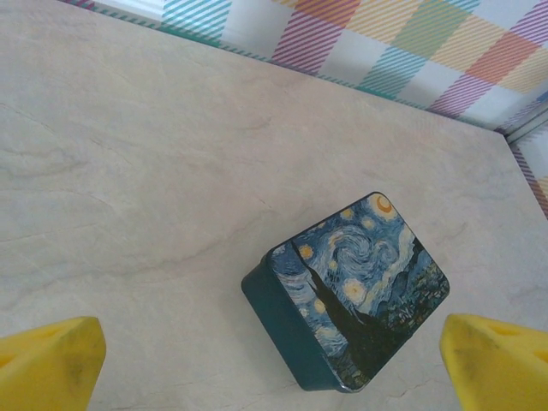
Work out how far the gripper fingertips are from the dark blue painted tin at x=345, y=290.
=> 21.2 cm
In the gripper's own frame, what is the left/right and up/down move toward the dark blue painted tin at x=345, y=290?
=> right: 6.6 cm and down: 12.0 cm
